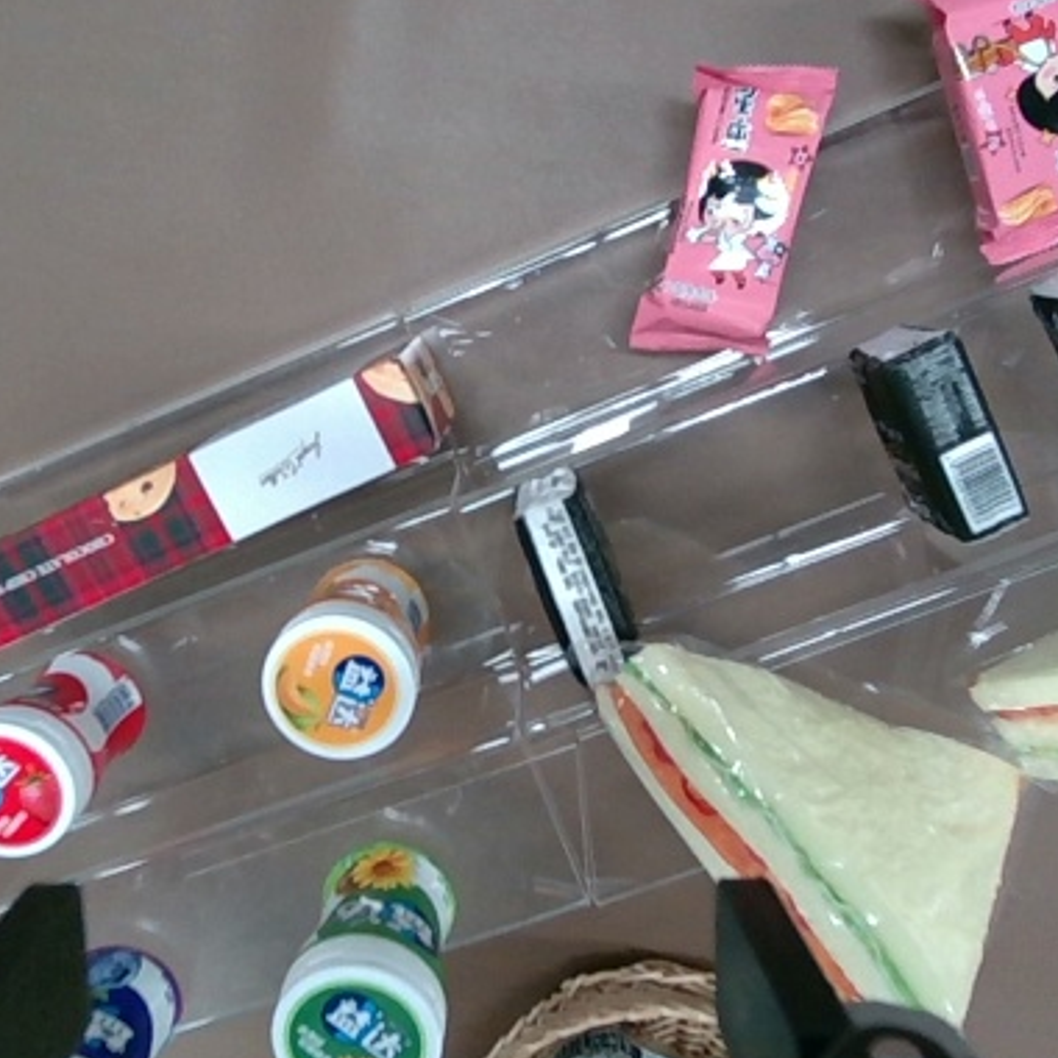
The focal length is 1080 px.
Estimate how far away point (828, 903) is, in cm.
32.1
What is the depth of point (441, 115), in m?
0.500
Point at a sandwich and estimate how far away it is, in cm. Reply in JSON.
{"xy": [875, 825], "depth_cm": 33.5}
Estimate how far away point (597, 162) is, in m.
0.500
